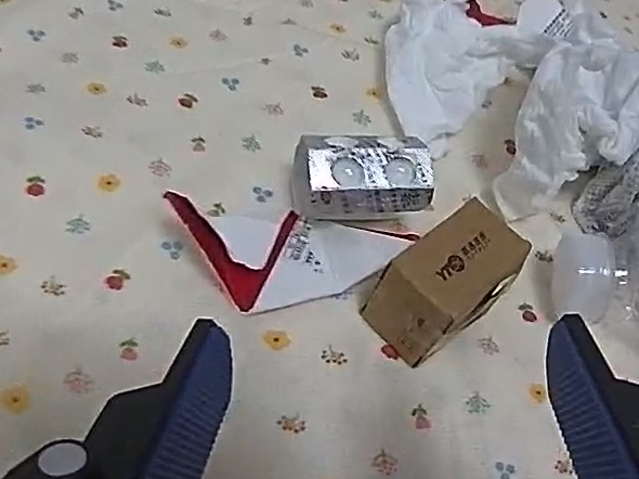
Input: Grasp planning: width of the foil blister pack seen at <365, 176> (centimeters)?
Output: 2.9 cm
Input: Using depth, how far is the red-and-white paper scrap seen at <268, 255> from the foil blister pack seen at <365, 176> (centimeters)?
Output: 4.1 cm
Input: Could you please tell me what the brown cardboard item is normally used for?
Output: Packaging or holding small items.
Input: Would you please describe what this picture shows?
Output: Two dark gripper fingers reach over a cream cloth with a small floral and fruit print, where a brown box, a silvery foil pack, a torn red-and-white piece, crumpled white tissue and a translucent plastic item are lying.
